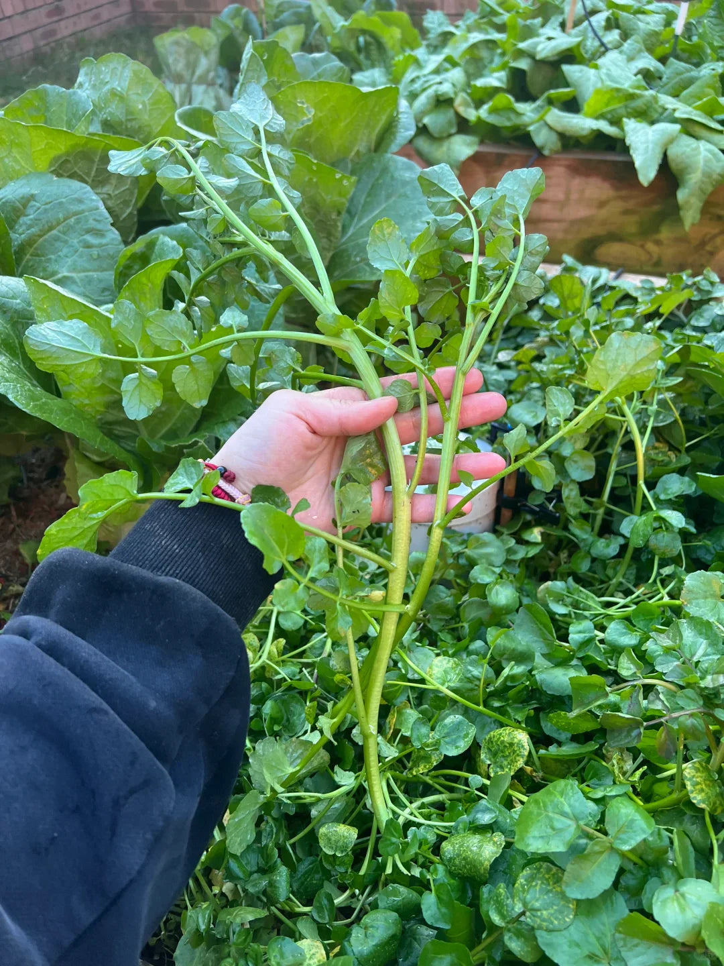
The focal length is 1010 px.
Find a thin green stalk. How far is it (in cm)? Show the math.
Pixel: (393, 579)
Endpoints: (358, 340), (381, 827)
Span in the image = sqrt((381 - 358)**2 + (827 - 340)**2) = 488 px
Actual span ~ 26.2 cm
Distance = focal length * actual span / span in the image = 1010 * 26.2 / 488 = 54.2 cm
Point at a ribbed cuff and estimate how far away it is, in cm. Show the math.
Pixel: (201, 555)
Endpoints: (137, 524), (270, 592)
Span in the image = sqrt((270 - 137)**2 + (592 - 524)**2) = 149 px
Actual span ~ 8.4 cm
Distance = focal length * actual span / span in the image = 1010 * 8.4 / 149 = 56.9 cm
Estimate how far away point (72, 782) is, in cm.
48.0
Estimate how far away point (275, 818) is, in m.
0.564
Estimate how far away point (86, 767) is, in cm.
47.8
